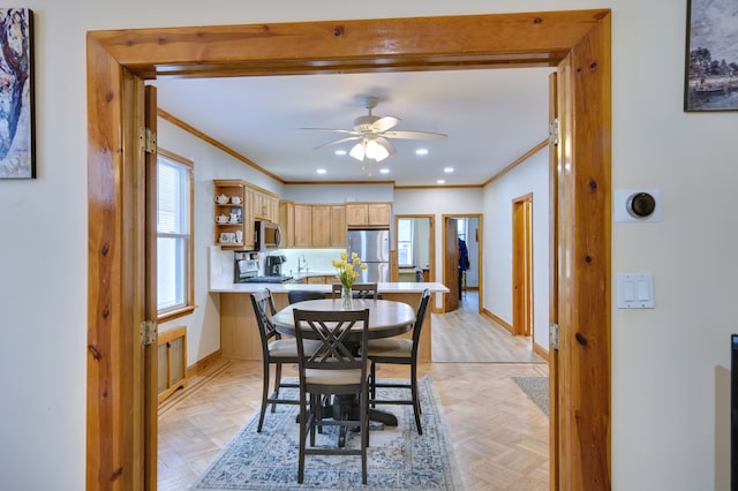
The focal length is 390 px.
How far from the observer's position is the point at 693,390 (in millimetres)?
1269

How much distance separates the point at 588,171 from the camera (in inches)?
50.1

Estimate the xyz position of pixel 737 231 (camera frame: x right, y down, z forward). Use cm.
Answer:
(118, -5, 126)

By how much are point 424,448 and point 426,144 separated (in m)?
3.30

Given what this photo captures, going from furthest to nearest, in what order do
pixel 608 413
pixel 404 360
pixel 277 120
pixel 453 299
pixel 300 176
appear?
1. pixel 453 299
2. pixel 300 176
3. pixel 277 120
4. pixel 404 360
5. pixel 608 413

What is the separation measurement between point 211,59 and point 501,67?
1.01m

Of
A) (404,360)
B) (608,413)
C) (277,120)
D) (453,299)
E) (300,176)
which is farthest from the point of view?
(453,299)

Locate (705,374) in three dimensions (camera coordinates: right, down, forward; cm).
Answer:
(108, 41, 126)

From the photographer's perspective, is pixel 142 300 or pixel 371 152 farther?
pixel 371 152

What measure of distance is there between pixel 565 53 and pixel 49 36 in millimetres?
1806

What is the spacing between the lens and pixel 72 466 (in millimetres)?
1398

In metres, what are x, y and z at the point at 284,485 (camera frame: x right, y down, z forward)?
(-0.48, 1.36, 2.23)

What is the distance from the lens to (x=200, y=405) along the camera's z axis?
3379mm

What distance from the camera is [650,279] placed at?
128 centimetres

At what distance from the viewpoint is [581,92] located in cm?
128

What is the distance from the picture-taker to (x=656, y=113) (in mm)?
1281

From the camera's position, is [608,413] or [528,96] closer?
[608,413]

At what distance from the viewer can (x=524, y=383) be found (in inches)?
153

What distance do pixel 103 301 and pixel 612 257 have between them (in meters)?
1.73

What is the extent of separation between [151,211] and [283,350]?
70.2 inches

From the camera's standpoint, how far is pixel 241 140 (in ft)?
14.7

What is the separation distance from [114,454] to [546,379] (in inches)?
150

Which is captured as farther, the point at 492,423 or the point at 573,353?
the point at 492,423
